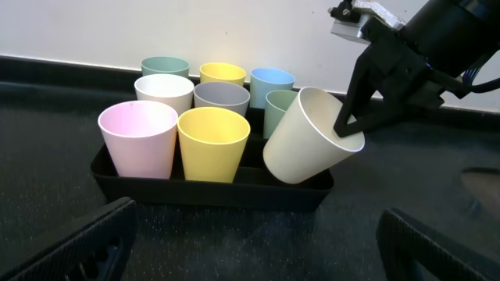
> Judging by the image, how wide do you think the yellow cup @ (x=212, y=144) is? Measure in m. Leave out the unit.
0.063
> Identify whichever of the black tray and the pink cup @ (x=140, y=140) lies farther from the camera.
black tray
> depth from camera for the cream cup @ (x=307, y=140)
Measure in m. Leave out the unit.
0.221
> The yellow cup @ (x=212, y=144) is how far from the camera? Measure in m. Leave out the unit.
0.233
